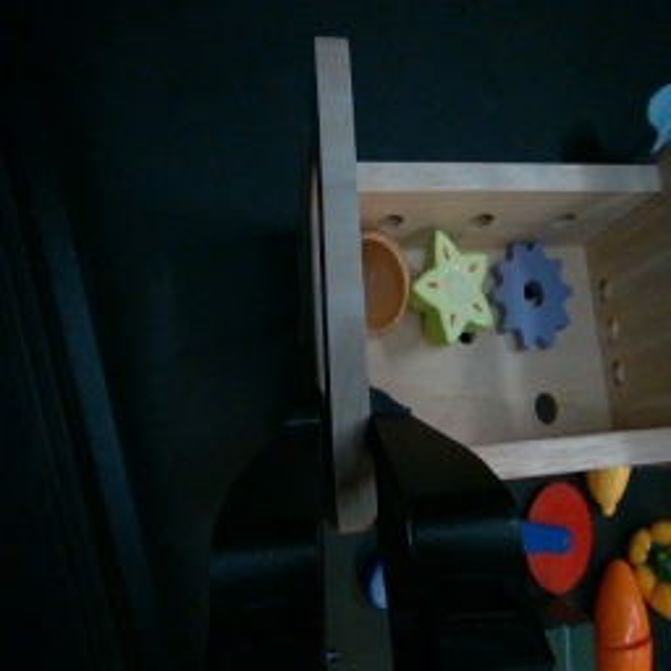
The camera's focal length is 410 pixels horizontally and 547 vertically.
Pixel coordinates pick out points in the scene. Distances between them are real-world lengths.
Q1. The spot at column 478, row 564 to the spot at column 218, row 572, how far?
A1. 4.5 cm.

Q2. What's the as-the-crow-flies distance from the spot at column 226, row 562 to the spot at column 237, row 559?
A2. 0.2 cm.

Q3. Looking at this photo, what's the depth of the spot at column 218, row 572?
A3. 6.9 cm.

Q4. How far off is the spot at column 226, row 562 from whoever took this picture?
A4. 7.0 cm.

